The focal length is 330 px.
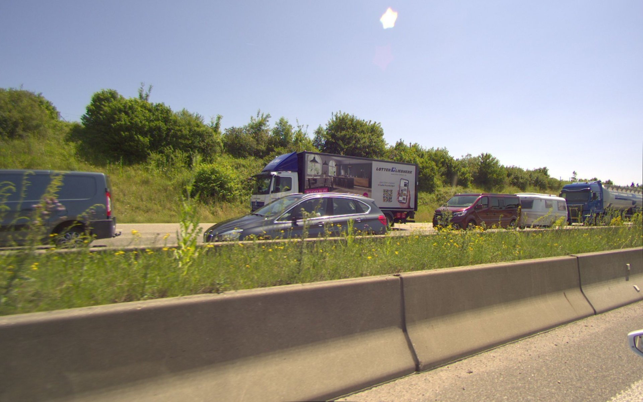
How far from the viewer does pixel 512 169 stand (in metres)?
54.8

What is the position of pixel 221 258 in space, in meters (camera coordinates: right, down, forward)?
(-1.02, 0.53, 3.26)

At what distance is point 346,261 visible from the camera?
11.8 ft

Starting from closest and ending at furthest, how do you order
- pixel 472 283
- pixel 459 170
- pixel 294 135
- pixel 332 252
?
pixel 472 283
pixel 332 252
pixel 294 135
pixel 459 170

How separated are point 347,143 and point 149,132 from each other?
18.9m

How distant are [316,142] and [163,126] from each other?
15.5 m

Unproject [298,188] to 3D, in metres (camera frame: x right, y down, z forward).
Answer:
(-1.18, -0.68, 15.20)

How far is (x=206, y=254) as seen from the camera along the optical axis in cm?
346

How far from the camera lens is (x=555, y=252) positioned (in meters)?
5.04

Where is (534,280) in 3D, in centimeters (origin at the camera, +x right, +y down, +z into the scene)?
(276, 97, 432)

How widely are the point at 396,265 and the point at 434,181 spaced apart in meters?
39.8

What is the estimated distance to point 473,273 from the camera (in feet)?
12.2

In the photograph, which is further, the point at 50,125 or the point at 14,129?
the point at 50,125

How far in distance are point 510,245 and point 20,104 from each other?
33.0m

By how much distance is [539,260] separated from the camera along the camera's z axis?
14.5ft

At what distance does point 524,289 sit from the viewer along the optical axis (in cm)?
418

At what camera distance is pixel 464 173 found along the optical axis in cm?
4543

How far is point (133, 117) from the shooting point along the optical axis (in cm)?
2589

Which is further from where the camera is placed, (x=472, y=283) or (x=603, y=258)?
(x=603, y=258)

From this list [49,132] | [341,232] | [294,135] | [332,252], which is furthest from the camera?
[294,135]

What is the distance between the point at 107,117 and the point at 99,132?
4.95 ft

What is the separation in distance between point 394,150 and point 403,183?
2520 centimetres

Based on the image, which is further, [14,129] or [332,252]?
[14,129]
